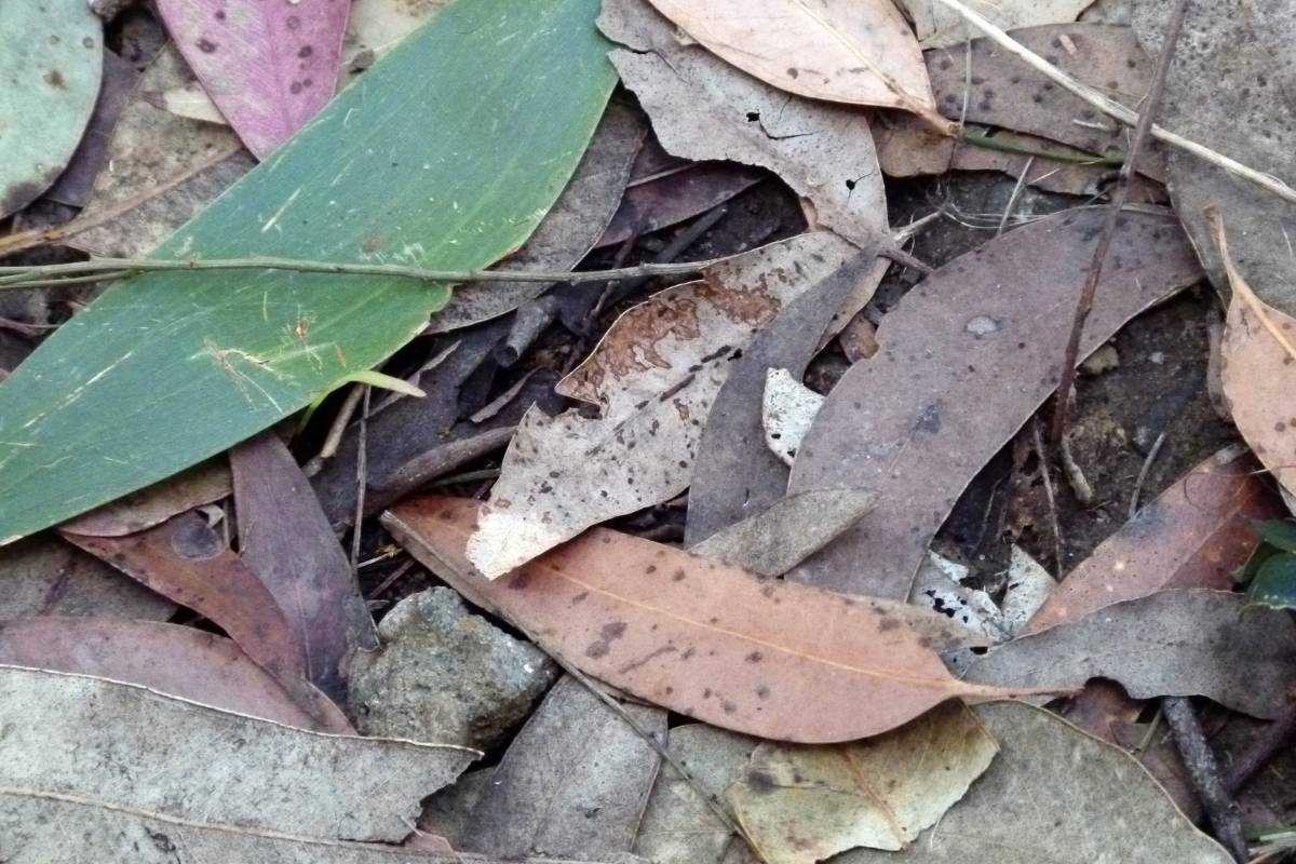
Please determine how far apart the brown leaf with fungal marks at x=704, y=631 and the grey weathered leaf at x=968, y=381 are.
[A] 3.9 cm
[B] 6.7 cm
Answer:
B
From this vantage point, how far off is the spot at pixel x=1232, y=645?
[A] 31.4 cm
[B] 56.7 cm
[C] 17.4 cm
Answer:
A
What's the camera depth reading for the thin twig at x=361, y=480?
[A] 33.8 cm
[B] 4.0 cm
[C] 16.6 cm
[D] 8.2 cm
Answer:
A
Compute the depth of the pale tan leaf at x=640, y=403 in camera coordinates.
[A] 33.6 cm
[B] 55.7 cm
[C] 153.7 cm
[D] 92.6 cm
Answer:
A
